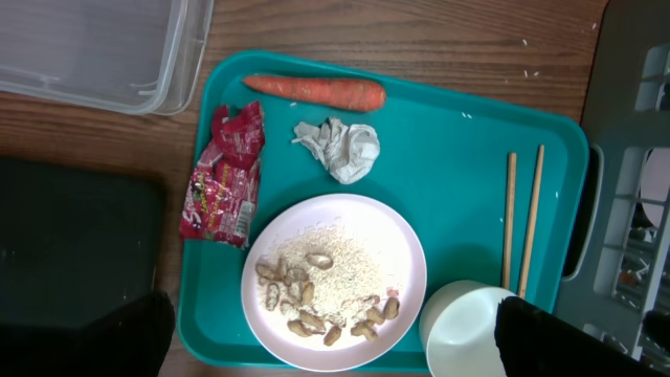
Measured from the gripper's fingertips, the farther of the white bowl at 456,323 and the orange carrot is the white bowl.
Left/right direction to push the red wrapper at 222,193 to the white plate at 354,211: right.
